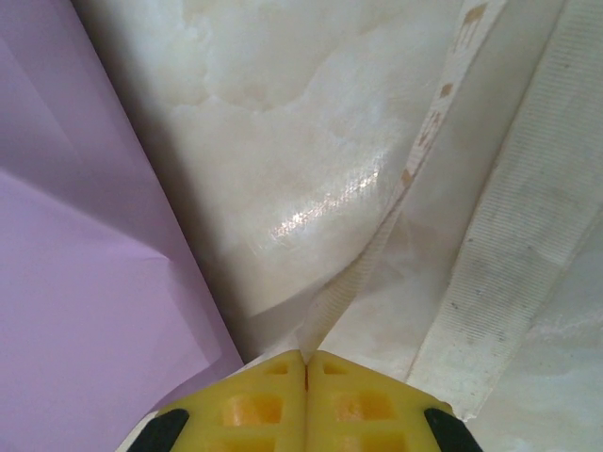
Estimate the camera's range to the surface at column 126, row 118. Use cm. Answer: 12.9 cm
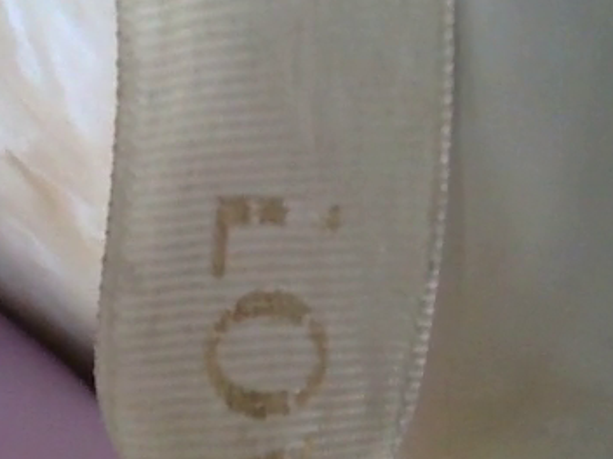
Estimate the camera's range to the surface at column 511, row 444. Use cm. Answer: 7.4 cm
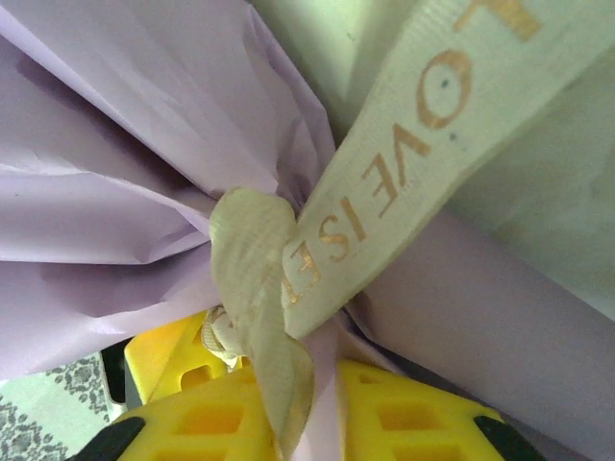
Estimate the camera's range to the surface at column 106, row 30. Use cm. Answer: 7.2 cm
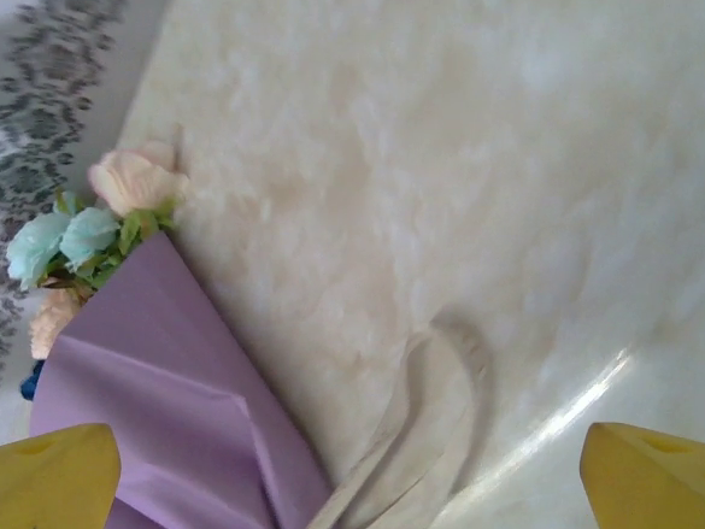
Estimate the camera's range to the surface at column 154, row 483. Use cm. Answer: 27.5 cm
